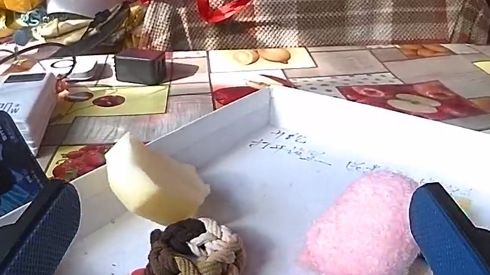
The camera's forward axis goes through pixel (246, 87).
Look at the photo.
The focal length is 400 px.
Where is the pale foam chunk located with respect to the camera? Answer as x, y, z in meters, with axes x right, y down, z forward. (-0.053, 0.060, 0.224)
Measured from the camera, what are the coordinates of the pink fluffy plush along x right, y down, z forward? Please use meters. (0.068, 0.091, 0.206)
